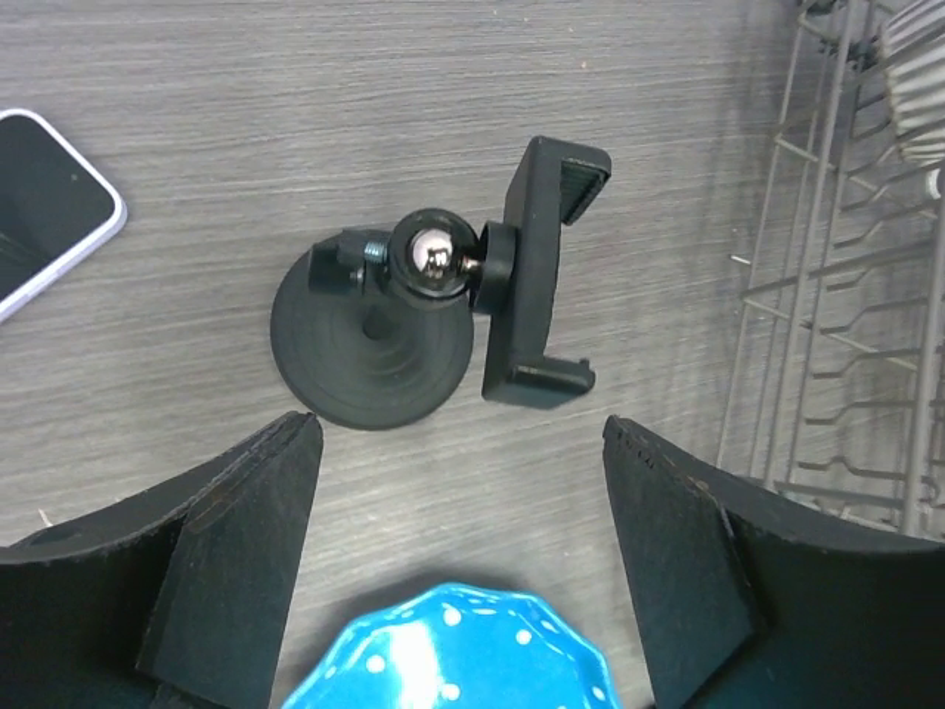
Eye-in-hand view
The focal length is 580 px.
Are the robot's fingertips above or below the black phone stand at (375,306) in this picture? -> The robot's fingertips appear below the black phone stand at (375,306) in the picture.
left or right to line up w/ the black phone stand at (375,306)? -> The answer is left.
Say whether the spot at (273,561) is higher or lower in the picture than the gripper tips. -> The spot at (273,561) is lower in the picture.
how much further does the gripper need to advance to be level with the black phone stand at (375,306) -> Around 14.3cm forward.
